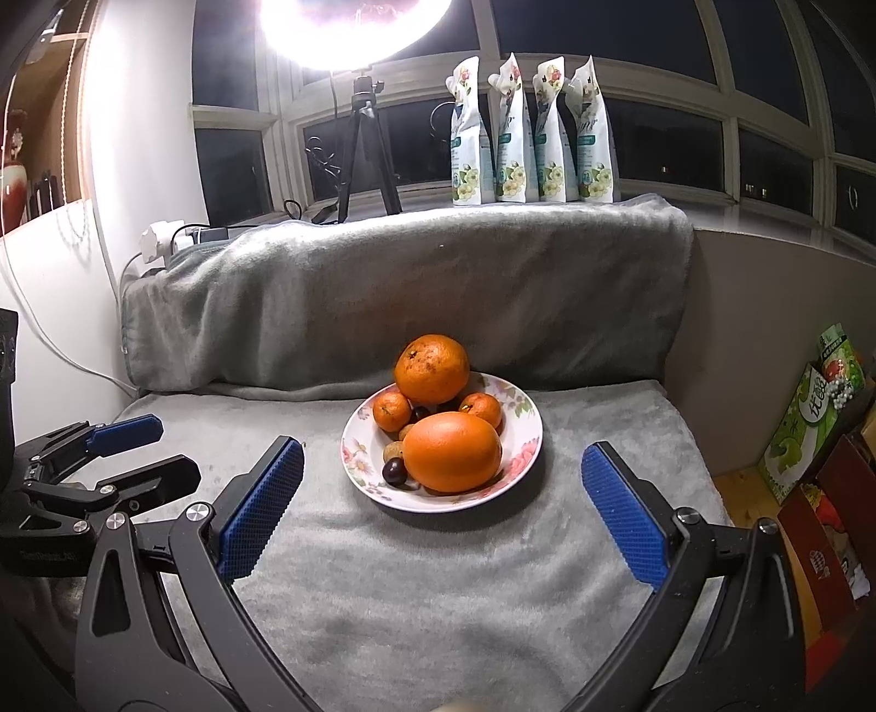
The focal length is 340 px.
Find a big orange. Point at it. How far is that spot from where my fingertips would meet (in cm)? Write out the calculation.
Where the fingertips would meet: pixel (443, 439), depth ≈ 12.9 cm
Big orange: pixel (451, 459), depth ≈ 22.7 cm
Forward = object depth - fingertip depth = 22.7 - 12.9 = 9.8 cm
Right of the fingertips ≈ 0.7 cm
Down from the fingertips ≈ 4.3 cm
Distance = sqrt(forward^2 + right^2 + down^2) = sqrt(9.8^2 + 0.7^2 + 4.3^2) = 10.7 cm
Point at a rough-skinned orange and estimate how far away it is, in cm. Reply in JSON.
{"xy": [432, 368], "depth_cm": 30.2}
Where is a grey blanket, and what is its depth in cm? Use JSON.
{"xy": [438, 575], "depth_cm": 19.5}
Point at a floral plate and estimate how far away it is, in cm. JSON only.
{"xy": [520, 405], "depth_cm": 30.9}
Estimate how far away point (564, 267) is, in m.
0.301
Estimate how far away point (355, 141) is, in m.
0.375
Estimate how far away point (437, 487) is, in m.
0.233
